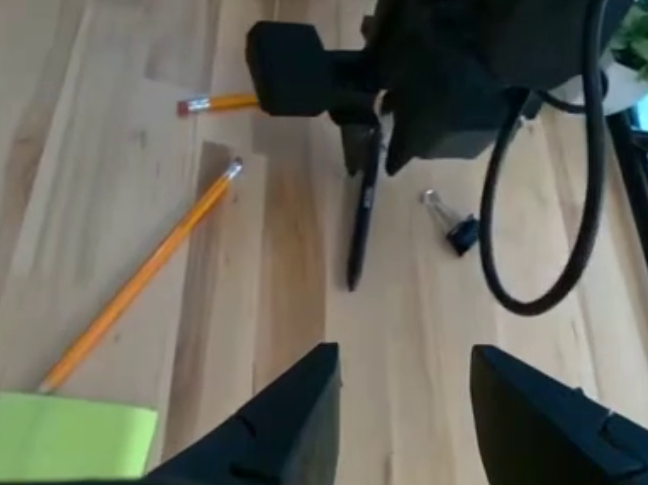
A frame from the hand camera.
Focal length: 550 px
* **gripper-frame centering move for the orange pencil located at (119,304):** Left by 143 mm, down by 65 mm.
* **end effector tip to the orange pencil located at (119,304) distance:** 237 mm.
